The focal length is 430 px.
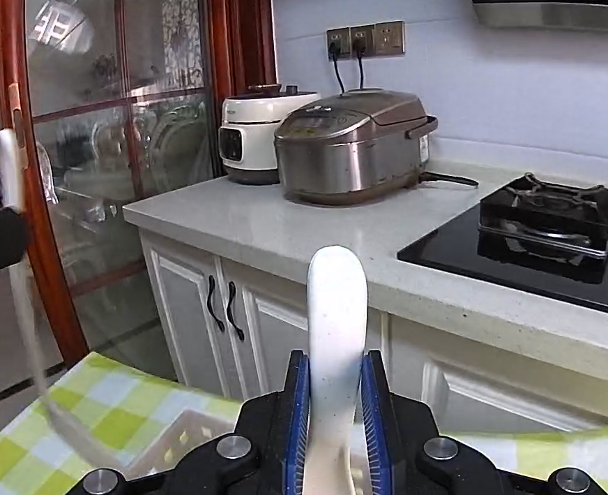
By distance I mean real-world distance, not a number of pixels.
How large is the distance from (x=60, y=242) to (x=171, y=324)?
0.396 metres

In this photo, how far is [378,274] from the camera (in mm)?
543

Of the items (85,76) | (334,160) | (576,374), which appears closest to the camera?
(576,374)

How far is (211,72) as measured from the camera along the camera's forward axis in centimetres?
131.6

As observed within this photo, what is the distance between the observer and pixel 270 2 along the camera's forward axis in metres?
1.257

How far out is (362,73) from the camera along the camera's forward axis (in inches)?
44.17

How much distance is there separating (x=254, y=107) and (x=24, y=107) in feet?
1.993

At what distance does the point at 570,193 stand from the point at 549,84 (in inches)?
13.26

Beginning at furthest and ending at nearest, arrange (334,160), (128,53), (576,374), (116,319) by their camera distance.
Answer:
(116,319) > (128,53) > (334,160) > (576,374)

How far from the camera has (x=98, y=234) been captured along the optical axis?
1.166 m

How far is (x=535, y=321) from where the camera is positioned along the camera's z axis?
1.299 feet

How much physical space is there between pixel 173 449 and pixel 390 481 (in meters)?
0.209

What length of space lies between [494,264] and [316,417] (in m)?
0.477

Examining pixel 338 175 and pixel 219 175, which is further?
pixel 219 175

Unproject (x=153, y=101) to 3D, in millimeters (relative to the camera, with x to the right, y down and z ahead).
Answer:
(-468, -449, 1219)

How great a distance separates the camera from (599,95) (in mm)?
712

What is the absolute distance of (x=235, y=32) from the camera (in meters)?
1.296

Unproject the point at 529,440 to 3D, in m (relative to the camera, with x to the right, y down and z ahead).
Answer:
(0.225, 0.194, 0.359)

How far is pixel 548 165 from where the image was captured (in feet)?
2.789

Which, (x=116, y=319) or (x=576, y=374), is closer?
(x=576, y=374)

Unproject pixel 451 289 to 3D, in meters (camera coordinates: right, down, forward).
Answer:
(0.172, 0.049, 0.483)

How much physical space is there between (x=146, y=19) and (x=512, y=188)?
112.6 cm

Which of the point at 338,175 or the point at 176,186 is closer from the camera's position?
the point at 338,175
